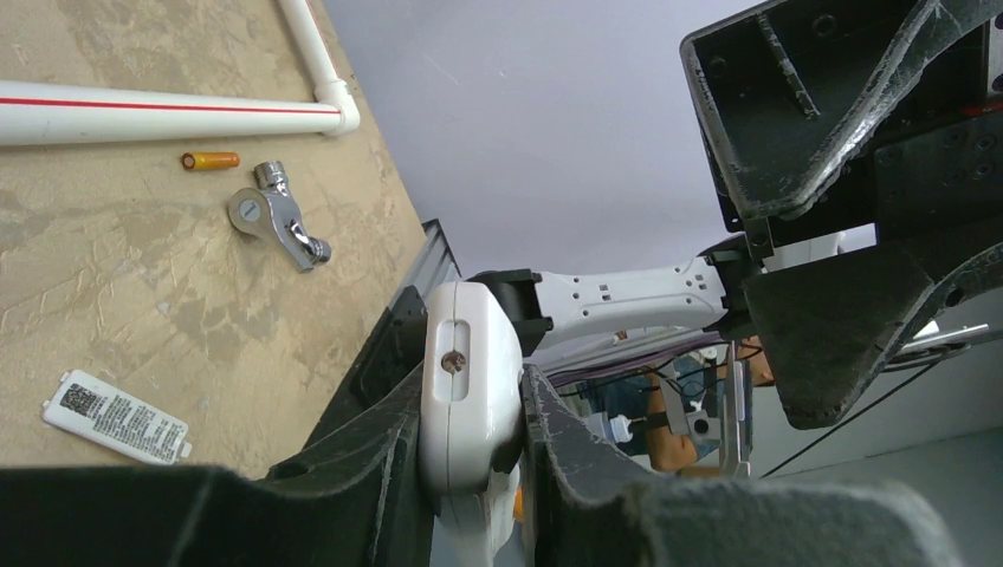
Input: Give me the longest visible dimension of the white labelled cover.
Output: Around 5.9 centimeters
